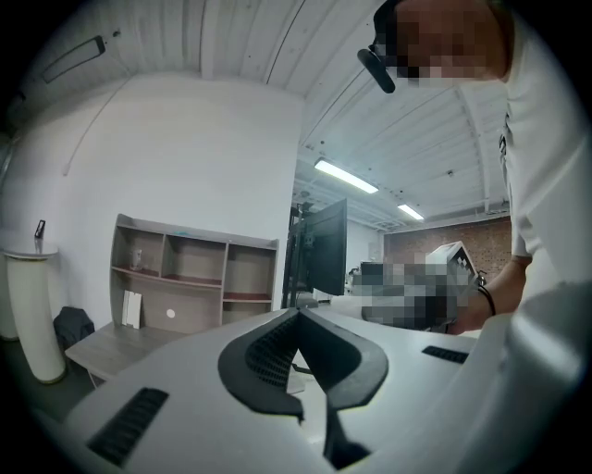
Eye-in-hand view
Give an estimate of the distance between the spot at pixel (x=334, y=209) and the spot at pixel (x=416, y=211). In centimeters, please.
294.8
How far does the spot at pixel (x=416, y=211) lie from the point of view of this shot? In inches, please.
103.4
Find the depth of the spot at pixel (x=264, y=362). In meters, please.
0.063
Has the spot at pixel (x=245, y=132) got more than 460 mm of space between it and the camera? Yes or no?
Yes.
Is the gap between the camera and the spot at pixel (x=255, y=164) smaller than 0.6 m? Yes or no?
No.
